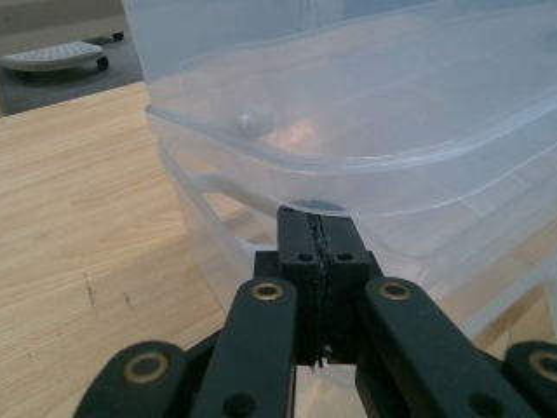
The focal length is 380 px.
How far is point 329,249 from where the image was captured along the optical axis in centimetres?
8.7

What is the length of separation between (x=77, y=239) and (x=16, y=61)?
173.8 cm

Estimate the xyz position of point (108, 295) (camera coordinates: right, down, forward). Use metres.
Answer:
(-0.118, 0.060, 0.260)

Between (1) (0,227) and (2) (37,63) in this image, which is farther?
(2) (37,63)

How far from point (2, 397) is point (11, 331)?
43mm

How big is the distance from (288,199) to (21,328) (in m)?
0.222

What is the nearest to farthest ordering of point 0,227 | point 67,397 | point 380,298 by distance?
point 380,298 → point 67,397 → point 0,227

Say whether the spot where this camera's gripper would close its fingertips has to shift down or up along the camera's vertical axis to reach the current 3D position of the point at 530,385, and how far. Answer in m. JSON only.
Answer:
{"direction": "down", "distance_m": 0.018}

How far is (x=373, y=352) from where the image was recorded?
2.88 inches

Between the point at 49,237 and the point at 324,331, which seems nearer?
the point at 324,331

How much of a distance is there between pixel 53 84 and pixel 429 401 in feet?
6.523

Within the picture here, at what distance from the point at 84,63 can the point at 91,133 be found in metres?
1.585

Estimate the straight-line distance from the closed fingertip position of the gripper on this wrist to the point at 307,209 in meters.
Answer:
0.007

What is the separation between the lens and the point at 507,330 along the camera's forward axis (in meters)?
0.250

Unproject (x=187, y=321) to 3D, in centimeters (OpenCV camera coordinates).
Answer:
(-6.0, 7.4, 24.8)

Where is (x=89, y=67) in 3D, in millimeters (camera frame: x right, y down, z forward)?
(-903, -679, 1776)

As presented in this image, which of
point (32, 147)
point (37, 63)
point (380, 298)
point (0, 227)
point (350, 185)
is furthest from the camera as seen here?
point (37, 63)

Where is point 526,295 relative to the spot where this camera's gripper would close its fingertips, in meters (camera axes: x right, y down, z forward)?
(0.168, 0.054, 0.156)

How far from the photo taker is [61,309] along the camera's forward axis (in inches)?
9.88

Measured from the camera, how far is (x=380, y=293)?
73mm

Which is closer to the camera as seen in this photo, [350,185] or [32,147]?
[350,185]

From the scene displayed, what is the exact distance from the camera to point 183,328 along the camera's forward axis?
244 millimetres

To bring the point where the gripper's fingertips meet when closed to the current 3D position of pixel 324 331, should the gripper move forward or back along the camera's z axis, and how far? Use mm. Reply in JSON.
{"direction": "back", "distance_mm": 30}

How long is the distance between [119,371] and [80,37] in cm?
146.9

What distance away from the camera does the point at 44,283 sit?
265 mm

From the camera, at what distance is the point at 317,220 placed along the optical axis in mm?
111

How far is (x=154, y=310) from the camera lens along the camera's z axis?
0.252 meters
